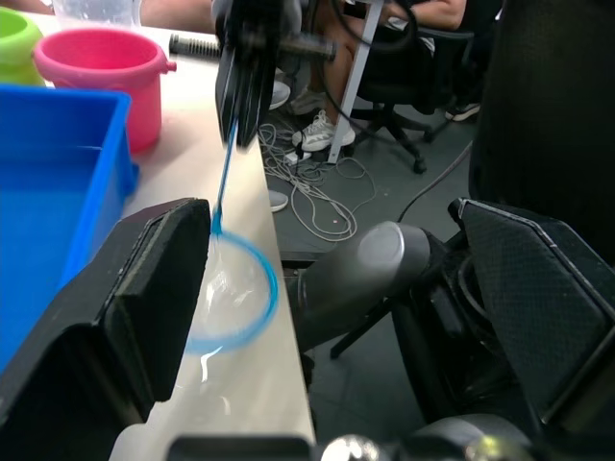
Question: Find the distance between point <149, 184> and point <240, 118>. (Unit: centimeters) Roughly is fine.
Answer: 14 centimeters

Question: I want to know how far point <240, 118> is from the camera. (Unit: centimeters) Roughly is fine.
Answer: 26 centimeters

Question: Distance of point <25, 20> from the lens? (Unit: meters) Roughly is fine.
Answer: 0.37 meters

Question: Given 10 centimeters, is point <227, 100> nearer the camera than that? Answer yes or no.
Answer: no

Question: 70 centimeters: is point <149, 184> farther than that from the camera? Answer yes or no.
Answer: no

